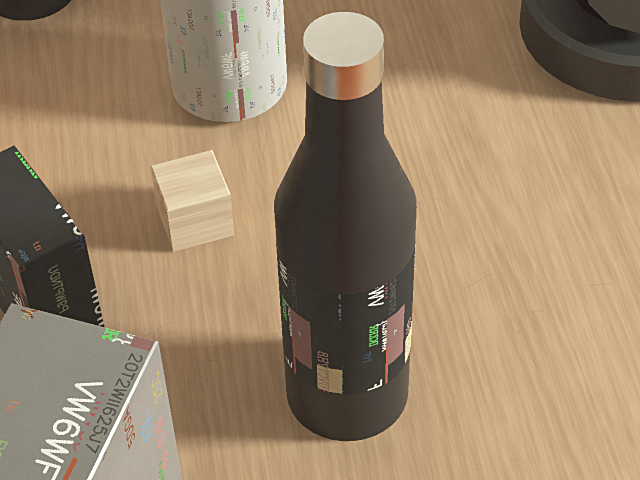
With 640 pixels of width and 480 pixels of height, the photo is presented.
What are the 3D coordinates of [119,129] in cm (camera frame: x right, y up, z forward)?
(-11.4, 6.3, 84.7)

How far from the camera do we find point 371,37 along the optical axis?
55.3 cm

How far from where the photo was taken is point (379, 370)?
26.46 inches

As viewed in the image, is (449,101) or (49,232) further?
(449,101)

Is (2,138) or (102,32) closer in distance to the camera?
(2,138)

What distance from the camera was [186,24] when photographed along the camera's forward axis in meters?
0.791

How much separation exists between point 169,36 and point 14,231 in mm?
178

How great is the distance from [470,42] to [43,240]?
1.058 ft

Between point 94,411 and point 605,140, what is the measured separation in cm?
41.9

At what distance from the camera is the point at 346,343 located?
65.0 cm

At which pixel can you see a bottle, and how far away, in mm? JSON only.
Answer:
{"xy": [345, 243], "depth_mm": 601}

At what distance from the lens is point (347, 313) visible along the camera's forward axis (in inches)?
24.92

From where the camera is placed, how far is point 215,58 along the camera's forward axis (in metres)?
0.804

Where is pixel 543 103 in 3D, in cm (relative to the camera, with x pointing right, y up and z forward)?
(12.8, 7.8, 85.4)

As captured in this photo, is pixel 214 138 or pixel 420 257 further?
pixel 214 138

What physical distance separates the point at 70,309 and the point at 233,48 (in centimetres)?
17.7

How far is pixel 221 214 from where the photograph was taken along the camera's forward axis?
30.64 inches

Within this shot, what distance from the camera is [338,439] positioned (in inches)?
27.97
